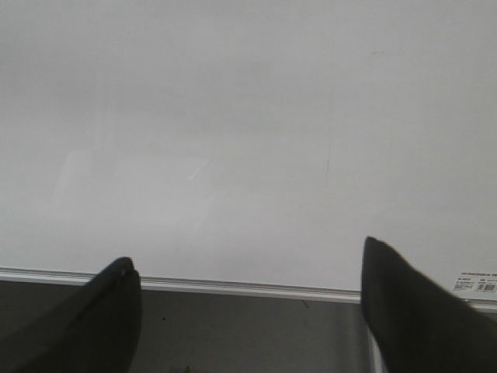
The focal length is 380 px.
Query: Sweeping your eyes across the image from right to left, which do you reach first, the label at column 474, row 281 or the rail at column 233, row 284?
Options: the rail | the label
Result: the label
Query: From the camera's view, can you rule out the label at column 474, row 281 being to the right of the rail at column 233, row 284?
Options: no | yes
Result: no
